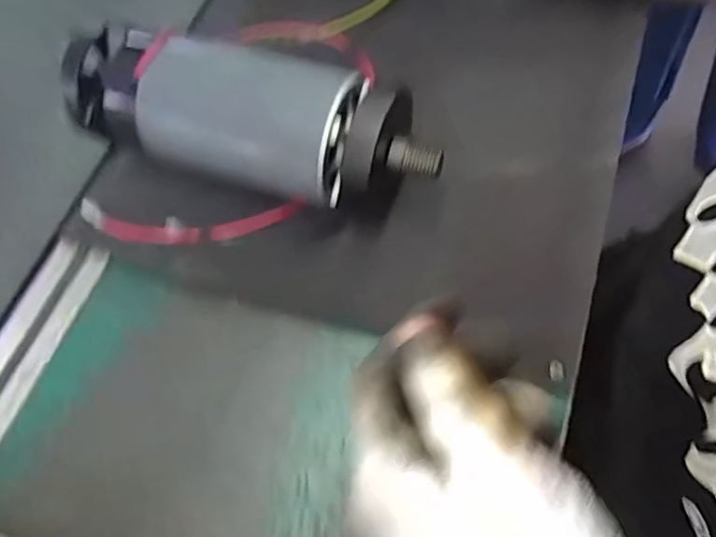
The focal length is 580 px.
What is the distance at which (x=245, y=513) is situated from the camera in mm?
308

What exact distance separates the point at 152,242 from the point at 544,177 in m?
0.259

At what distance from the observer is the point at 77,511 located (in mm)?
308

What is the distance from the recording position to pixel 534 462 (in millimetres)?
177

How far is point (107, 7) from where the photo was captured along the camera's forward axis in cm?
69.1

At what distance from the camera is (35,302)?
14.90 inches

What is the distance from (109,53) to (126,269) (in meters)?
0.140

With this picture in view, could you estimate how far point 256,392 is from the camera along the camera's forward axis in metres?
0.338

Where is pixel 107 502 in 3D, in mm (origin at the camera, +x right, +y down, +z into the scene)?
(-134, 125, 310)

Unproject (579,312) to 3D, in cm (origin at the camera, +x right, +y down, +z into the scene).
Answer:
(13.0, 2.6, 34.2)

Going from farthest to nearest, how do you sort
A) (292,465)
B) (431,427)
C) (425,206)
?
(425,206), (292,465), (431,427)

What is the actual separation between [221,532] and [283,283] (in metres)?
0.146

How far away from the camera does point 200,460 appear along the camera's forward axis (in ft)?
1.055

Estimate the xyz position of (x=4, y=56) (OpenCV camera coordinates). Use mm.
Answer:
(-288, -172, 474)

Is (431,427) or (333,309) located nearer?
(431,427)

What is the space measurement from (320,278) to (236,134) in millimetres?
103

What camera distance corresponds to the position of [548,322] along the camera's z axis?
34.4 cm

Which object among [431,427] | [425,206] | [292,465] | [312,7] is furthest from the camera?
[312,7]

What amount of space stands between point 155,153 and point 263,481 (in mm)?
219

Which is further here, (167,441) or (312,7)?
(312,7)

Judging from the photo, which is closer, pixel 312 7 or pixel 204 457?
pixel 204 457

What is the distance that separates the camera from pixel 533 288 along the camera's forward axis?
350 mm

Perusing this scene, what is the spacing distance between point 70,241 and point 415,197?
9.20 inches
